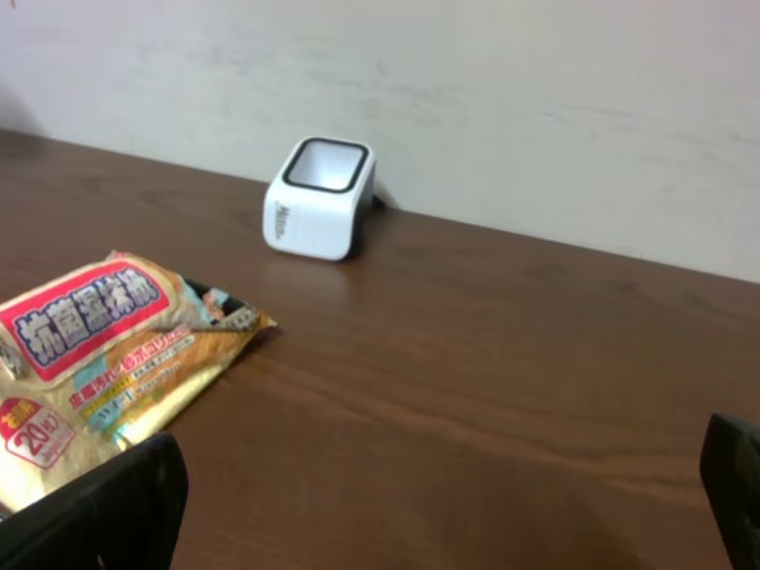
A robot must reject the incorrect claim about distance to the camera. Which does it reject: the colourful snack packet at (79, 372) is nearer or the white scanner is nearer?
Answer: The white scanner is nearer
Which direction, right or left from the camera's perspective, does the colourful snack packet at (79, 372) travel if someone pushes it directly away from the white scanner?
Answer: Left
Would nudging the white scanner leftward in the camera's view give it more room from the colourful snack packet at (79, 372)?
Answer: No
If you pan a magnifier upward starting at the photo's bottom edge, which of the white scanner or the colourful snack packet at (79, 372) does it pass over first?
Answer: The colourful snack packet
Flicking between left and right images of a stereo camera here, which would appear to jump less: the white scanner or the colourful snack packet at (79, 372)?
Answer: The white scanner
Suppose the image is rotated 180 degrees. Which of the colourful snack packet at (79, 372) or the white scanner would end up nearer the bottom edge?
Answer: The white scanner
